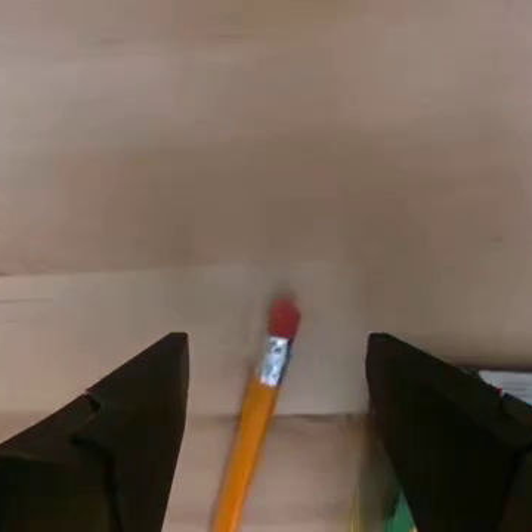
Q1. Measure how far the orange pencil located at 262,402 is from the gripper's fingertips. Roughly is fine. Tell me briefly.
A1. 3 centimeters.

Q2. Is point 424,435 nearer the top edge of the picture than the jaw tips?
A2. No.

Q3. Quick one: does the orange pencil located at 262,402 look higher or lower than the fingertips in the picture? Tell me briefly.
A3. In the picture, the orange pencil located at 262,402 appears lower than the fingertips.

